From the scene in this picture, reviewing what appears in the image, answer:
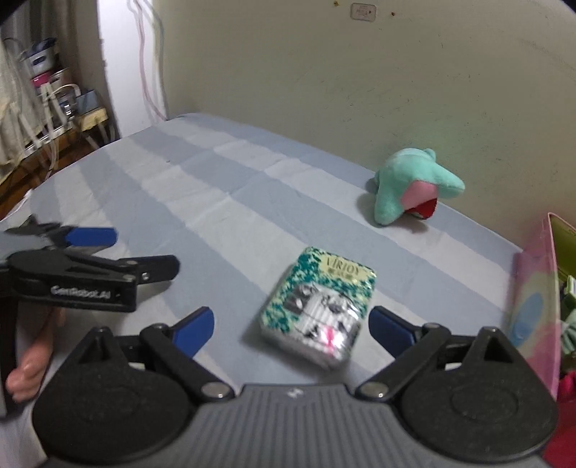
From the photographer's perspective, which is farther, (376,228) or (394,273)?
(376,228)

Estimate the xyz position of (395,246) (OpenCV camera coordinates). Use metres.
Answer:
(0.095, -0.002, 0.241)

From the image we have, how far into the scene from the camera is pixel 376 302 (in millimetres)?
195

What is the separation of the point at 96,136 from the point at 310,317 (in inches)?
27.88

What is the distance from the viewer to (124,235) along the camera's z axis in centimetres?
24.0

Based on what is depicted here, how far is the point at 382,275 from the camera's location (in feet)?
0.70

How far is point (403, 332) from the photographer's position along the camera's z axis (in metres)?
0.10

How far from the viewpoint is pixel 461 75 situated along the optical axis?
0.662 ft

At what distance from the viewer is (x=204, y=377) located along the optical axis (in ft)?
0.20

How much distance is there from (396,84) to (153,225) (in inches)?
12.54

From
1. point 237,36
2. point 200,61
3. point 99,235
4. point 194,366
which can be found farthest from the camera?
point 200,61

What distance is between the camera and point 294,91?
0.35 metres

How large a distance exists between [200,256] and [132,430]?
0.20 metres

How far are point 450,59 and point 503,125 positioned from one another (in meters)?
0.09

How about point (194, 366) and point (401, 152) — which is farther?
point (401, 152)

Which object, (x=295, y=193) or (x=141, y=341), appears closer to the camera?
(x=141, y=341)

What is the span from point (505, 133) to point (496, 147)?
0.072 feet

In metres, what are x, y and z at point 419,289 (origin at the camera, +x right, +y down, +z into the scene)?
(0.104, 0.034, 0.204)

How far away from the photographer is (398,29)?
0.692 ft

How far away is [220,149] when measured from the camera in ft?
1.24

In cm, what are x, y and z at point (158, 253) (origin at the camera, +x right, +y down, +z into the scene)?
(-12.6, 0.5, 22.5)

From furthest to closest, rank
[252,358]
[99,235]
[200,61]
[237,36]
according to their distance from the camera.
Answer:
[200,61] > [237,36] > [99,235] > [252,358]

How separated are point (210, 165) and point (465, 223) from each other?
336mm
